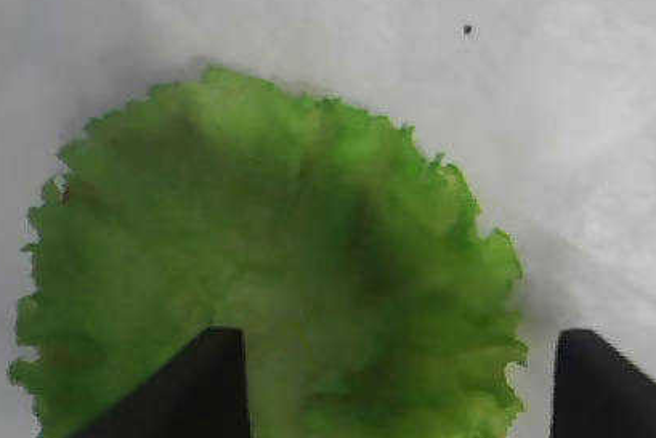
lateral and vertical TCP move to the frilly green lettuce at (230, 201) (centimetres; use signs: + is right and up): (-3.9, 0.6)
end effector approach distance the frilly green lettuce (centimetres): 5.8
